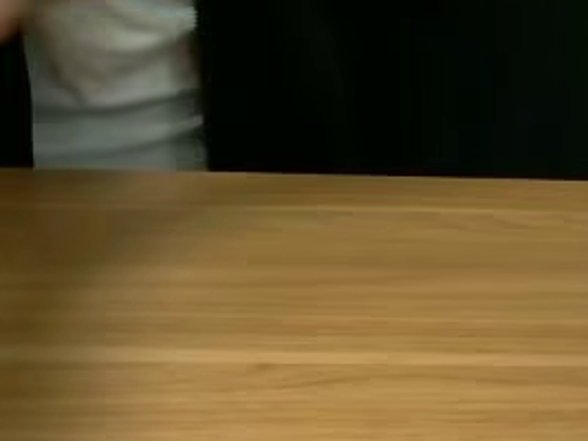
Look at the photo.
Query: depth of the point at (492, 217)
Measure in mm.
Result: 575 mm
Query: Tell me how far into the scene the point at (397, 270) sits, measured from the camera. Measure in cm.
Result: 51.5 cm
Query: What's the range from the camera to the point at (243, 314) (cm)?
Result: 47.4 cm
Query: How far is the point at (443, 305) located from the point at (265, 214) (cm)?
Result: 15.6 cm
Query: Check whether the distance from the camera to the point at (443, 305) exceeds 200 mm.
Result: Yes
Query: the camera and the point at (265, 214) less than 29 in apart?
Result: Yes
